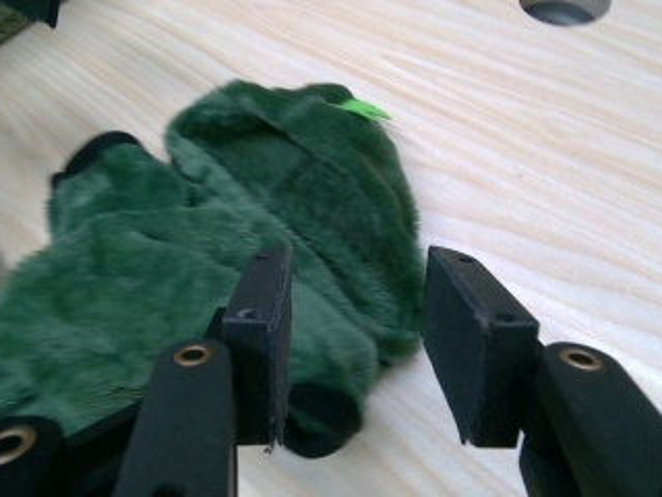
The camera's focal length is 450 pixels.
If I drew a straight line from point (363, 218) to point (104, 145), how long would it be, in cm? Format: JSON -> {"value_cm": 11.3}
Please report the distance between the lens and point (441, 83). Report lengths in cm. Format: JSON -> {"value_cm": 24.2}
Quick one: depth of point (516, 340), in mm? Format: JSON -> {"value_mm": 72}
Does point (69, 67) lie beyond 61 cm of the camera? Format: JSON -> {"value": false}
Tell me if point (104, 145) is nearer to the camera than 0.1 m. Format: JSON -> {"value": false}
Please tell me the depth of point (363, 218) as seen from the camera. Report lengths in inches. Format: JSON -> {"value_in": 7.6}
